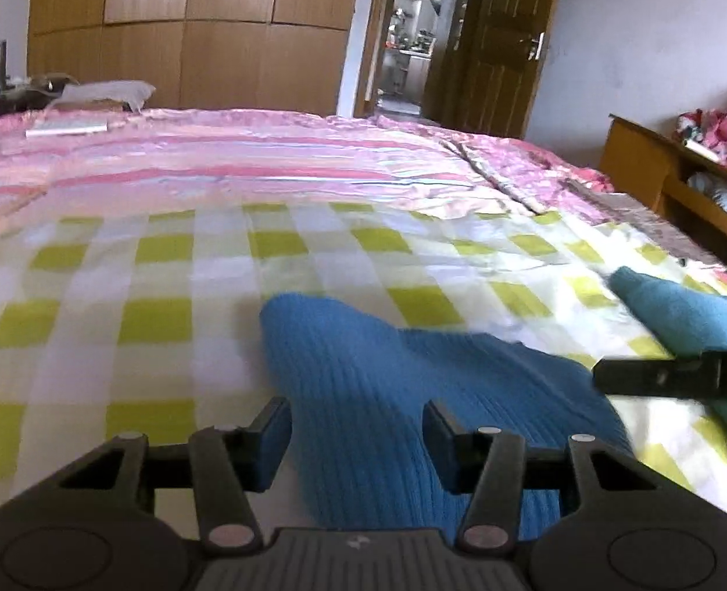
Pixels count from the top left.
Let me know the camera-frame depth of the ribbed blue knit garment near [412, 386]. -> 0.218 meters.
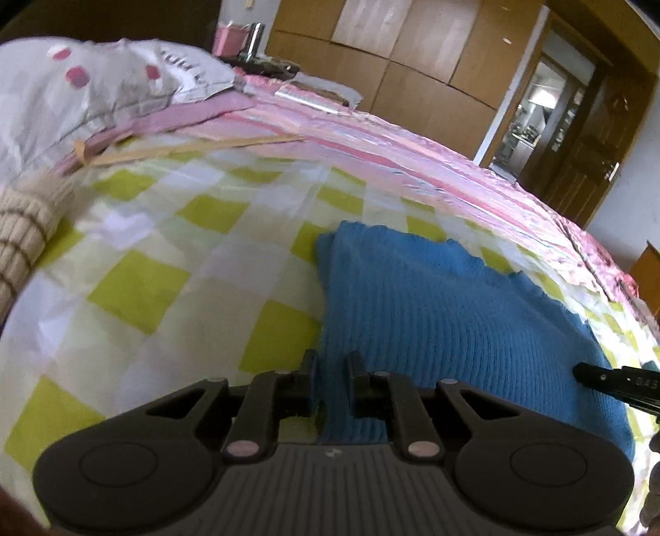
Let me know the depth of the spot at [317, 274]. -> 0.234 meters.
